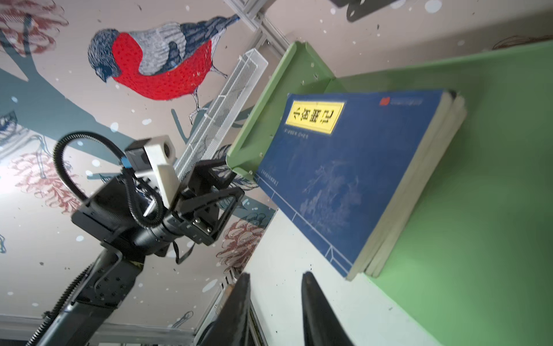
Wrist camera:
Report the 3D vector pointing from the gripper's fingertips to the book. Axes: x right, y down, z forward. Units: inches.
2.6, -2.5, 2.4
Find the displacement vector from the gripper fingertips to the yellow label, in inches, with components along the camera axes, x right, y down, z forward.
1.7, -4.2, 5.0
